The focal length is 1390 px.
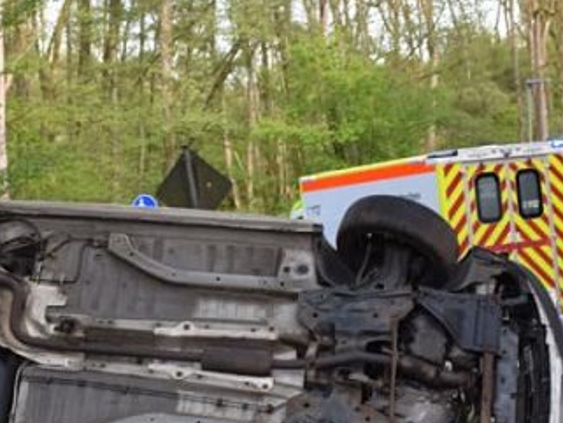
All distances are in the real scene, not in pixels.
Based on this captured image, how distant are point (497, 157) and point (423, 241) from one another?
29.9ft

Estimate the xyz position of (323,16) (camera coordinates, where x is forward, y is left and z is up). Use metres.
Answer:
(32.67, -0.95, 4.47)

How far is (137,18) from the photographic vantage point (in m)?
38.4

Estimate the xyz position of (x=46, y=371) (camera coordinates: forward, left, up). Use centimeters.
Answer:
(584, 100, -68)

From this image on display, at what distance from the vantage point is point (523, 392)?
21.3 ft

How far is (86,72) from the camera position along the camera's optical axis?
1502 inches

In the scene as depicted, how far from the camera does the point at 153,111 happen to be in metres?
33.7

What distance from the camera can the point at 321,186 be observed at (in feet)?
57.4

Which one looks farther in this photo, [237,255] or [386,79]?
[386,79]

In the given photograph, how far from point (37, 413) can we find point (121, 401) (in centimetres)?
36

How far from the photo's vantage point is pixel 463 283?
637 centimetres

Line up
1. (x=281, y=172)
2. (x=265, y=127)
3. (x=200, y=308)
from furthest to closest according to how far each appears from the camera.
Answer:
1. (x=281, y=172)
2. (x=265, y=127)
3. (x=200, y=308)

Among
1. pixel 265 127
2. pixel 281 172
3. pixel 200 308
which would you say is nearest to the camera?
pixel 200 308

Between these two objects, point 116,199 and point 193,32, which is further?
point 193,32

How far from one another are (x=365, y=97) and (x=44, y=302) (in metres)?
26.9

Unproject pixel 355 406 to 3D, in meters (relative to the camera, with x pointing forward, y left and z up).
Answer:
(5.88, -0.31, -0.82)

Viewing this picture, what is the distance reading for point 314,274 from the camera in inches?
244

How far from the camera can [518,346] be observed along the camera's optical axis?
255 inches

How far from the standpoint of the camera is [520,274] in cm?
649

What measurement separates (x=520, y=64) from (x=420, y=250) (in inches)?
1922

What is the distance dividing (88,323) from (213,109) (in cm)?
3121

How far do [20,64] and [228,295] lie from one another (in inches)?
369

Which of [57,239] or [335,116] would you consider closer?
[57,239]
